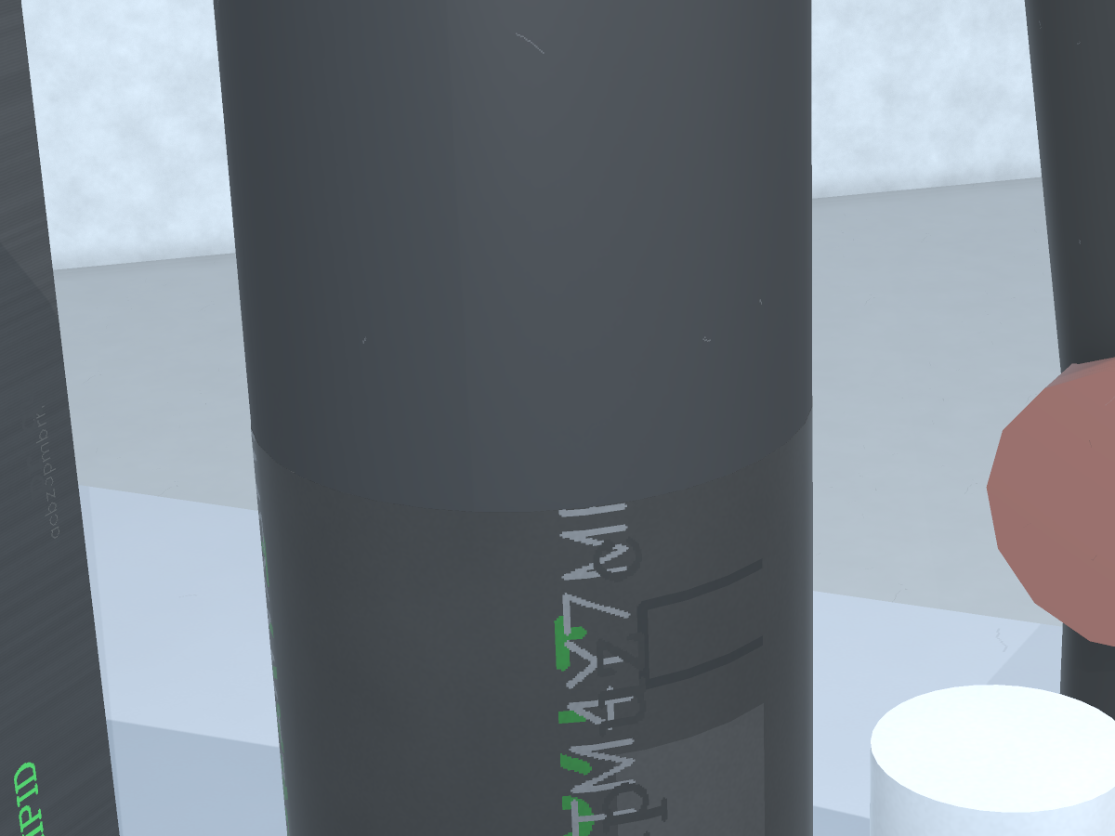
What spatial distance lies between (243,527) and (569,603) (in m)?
0.388

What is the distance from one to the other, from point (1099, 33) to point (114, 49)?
3228 millimetres

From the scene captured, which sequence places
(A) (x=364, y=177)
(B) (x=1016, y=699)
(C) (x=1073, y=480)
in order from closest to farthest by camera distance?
(B) (x=1016, y=699)
(A) (x=364, y=177)
(C) (x=1073, y=480)

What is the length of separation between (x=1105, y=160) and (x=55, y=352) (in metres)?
0.193

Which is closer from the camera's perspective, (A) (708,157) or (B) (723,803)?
(A) (708,157)

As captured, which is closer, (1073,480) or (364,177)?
(364,177)

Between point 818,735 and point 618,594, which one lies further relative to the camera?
point 818,735

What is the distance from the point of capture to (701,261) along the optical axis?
1.150 ft

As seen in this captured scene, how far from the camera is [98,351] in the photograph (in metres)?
3.320

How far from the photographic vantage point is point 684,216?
0.346m

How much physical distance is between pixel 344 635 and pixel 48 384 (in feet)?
0.378

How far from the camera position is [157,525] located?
74.1cm

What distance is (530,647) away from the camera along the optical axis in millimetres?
363

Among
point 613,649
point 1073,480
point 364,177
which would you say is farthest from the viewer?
point 1073,480

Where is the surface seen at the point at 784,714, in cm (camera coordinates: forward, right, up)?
(39.1, 3.5, -4.6)

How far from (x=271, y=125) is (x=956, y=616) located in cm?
35.9

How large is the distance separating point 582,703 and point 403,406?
5.2 cm

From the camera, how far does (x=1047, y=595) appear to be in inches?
18.69

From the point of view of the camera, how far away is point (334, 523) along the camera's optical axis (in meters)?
0.368

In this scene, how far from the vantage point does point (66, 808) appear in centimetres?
48.7

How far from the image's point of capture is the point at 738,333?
35.9 cm

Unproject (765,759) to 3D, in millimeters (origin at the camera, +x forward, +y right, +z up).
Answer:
(389, 32, -53)

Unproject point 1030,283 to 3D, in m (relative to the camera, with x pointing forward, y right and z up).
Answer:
(3.430, 0.644, 0.183)
